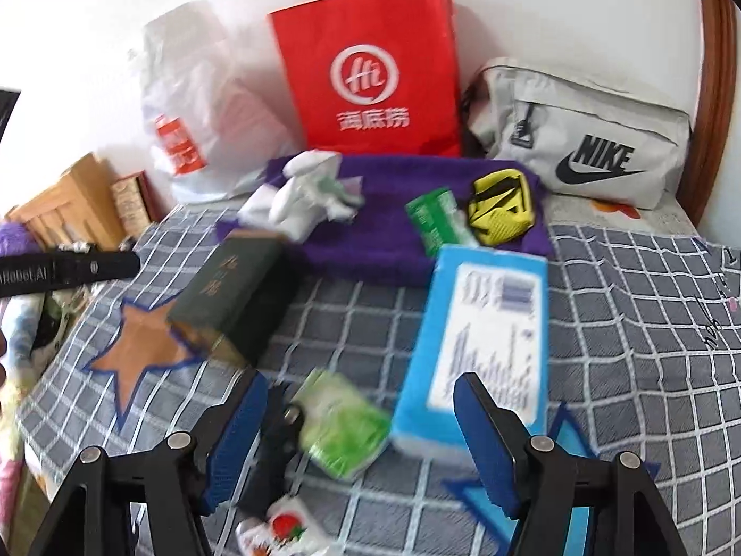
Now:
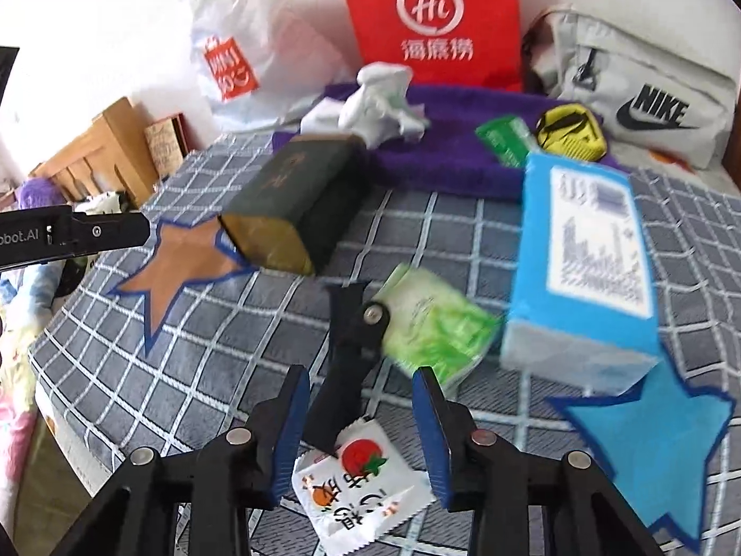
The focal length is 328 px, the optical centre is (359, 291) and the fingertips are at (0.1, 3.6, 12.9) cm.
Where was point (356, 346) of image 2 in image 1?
[281, 439]
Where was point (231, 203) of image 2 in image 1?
[181, 294]
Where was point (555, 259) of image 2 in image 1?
[440, 374]
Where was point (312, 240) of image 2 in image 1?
[245, 340]
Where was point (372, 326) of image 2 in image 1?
[289, 425]
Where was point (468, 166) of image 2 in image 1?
[384, 263]
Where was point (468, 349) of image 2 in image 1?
[366, 447]
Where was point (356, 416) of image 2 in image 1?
[282, 494]
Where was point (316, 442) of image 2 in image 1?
[253, 511]
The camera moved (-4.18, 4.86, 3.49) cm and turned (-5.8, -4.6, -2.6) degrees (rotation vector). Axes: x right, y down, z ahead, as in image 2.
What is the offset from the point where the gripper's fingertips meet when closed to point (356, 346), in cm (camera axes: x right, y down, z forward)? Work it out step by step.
Same point in image 1: (281, 439)
Lens distortion: too large to triangulate
Depth ≈ 18.7 cm
Right of the camera = (x - centre x) × depth / focal length = (356 - 359) × 18.7 / 328 = -0.2 cm
Down from the camera = (y - centre y) × depth / focal length = (346 - 291) × 18.7 / 328 = 3.1 cm
From the fingertips = (right, down, depth) - fingertips = (-0.2, 3.1, 18.7) - (0.1, 3.6, 12.9) = (-0.3, -0.5, 5.8) cm
If I closed now, would that point be between the fingertips? no
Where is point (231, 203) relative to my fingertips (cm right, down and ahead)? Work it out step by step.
Same point in image 1: (181, 294)
Lens distortion: too large to triangulate
Depth ≈ 23.4 cm
Right of the camera ≈ -10.0 cm
Down from the camera ≈ -6.8 cm
From the fingertips = (right, down, depth) - fingertips = (-10.0, -6.8, 23.4) - (0.1, 3.6, 12.9) = (-10.1, -10.4, 10.5) cm
If I closed now, would that point be between the fingertips? no
